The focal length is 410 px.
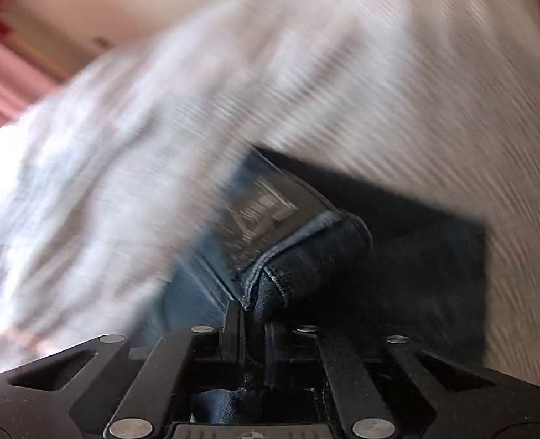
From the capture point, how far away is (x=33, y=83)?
161.4 cm

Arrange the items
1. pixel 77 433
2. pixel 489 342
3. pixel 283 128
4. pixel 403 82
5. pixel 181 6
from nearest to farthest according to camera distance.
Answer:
1. pixel 77 433
2. pixel 489 342
3. pixel 403 82
4. pixel 283 128
5. pixel 181 6

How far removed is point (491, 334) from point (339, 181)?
0.381 feet

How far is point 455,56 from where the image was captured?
0.234 m

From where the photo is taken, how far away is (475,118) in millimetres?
211

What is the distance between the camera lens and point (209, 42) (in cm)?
44.3

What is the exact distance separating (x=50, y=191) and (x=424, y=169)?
1.927 feet

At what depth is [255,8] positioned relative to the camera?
1.422 feet

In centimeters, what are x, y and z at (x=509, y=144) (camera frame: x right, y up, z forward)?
(13.4, 4.1, 20.0)

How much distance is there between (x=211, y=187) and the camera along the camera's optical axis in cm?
32.0

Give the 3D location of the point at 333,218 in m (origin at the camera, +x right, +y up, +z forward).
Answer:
(0.022, 0.000, 0.138)

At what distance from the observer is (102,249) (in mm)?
411

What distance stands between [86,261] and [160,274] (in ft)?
0.503

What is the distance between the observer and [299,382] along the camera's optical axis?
9.3 cm

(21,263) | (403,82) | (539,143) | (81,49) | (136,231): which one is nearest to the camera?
(539,143)

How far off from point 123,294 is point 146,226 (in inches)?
2.58

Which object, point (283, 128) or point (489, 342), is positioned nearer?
point (489, 342)

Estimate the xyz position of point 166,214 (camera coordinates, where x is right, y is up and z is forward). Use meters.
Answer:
(-0.088, 0.004, 0.346)

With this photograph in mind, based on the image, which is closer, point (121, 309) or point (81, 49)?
point (121, 309)

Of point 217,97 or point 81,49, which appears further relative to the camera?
point 81,49

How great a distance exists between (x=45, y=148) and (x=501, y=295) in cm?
79.5

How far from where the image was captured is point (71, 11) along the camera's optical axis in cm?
159.9

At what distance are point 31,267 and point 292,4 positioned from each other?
486 mm
